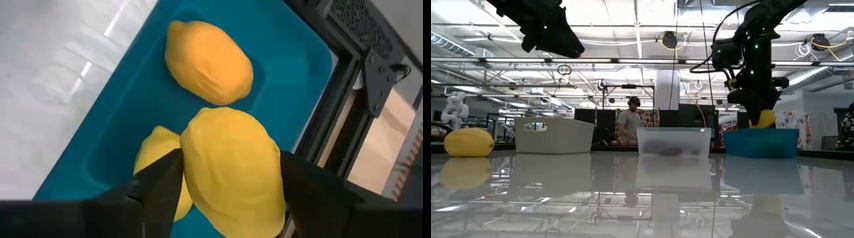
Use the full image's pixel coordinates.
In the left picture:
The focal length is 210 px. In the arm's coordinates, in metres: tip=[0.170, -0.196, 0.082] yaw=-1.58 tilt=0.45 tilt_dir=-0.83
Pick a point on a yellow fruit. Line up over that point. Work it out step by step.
Yellow fruit: pixel (230, 168)
Spot straight below the gripper: (233, 157)
Gap right in the image: about -0.009 m
Gap up in the image: about 0.000 m
Image right, in the arm's axes = (cos(yaw), sin(yaw)) = (cos(-1.58), sin(-1.58)) = (-0.009, -1.000)
Image up, in the arm's axes = (-sin(yaw), cos(yaw)) = (1.000, -0.009)
Move = gap right * image right + gap up * image up = -0.009 * (-0.009, -1.000) + 0.000 * (1.000, -0.009) = (0.000, 0.009) m
New position = tip + move = (0.170, -0.196) + (0.000, 0.009) = (0.170, -0.187) m
Length of the move = sqrt(0.000^2 + 0.009^2) = 0.009 m
Lined up before the move (within 0.02 m)? 0.009 < 0.02, so yes
